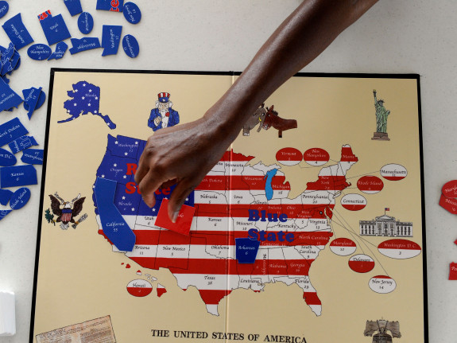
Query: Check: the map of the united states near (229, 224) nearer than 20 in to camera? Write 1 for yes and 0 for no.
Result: 0
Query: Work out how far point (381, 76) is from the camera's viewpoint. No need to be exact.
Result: Maybe 28 in.
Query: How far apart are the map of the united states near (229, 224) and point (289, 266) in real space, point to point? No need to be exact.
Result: Close to 4 in.
